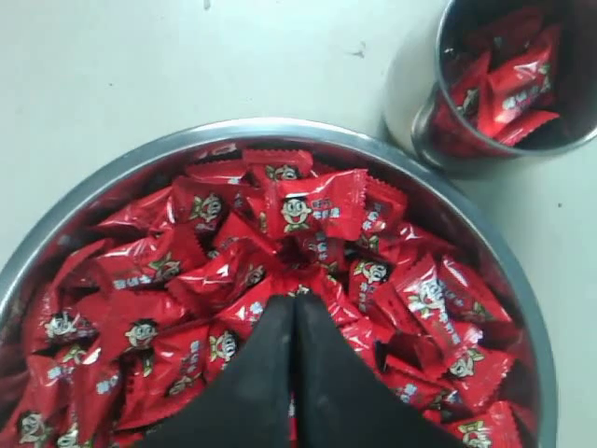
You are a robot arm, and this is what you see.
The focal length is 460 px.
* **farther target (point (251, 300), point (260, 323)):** Point (251, 300).
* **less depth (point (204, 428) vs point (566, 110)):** Point (204, 428).
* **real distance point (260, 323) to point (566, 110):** 0.146 metres.
